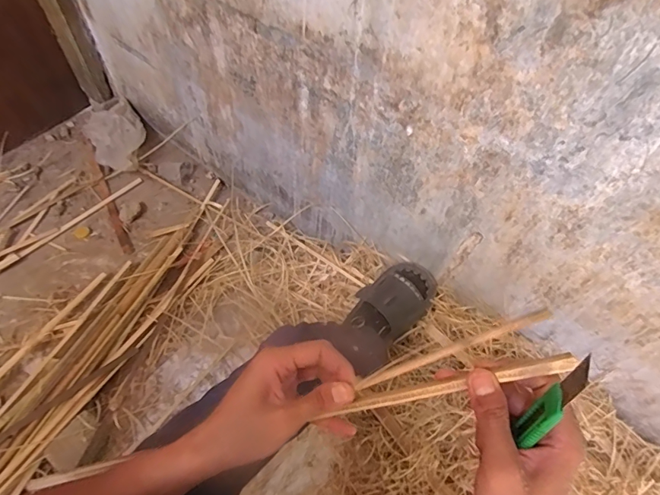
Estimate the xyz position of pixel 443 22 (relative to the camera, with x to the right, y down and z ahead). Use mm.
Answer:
(150, -297, 560)

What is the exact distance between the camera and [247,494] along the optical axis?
33.41 inches

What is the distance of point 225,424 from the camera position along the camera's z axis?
342 mm

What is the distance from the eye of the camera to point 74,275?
1.085 meters

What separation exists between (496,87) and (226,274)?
760 mm

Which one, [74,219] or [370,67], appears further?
[74,219]

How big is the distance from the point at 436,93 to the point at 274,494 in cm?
80.7

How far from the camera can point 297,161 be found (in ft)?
3.213

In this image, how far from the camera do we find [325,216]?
1065 mm

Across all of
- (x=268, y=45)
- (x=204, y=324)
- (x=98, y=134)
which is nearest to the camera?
(x=268, y=45)

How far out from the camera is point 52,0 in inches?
44.30

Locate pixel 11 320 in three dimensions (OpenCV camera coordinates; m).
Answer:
(-0.765, 0.176, 1.021)

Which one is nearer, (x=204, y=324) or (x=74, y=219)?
(x=204, y=324)

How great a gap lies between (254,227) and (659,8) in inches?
37.22

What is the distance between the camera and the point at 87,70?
4.241 ft

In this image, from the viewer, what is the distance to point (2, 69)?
119.4 centimetres

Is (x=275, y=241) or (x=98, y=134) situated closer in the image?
(x=275, y=241)

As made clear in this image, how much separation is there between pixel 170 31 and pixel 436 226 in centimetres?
72.7

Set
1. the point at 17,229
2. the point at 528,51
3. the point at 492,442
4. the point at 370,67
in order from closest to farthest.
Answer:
the point at 492,442, the point at 528,51, the point at 370,67, the point at 17,229

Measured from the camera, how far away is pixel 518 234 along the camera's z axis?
711 millimetres

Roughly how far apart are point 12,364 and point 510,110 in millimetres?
1109

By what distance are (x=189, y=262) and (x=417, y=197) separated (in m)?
0.623

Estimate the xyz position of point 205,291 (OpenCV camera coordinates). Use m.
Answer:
(-0.310, 0.111, 1.062)
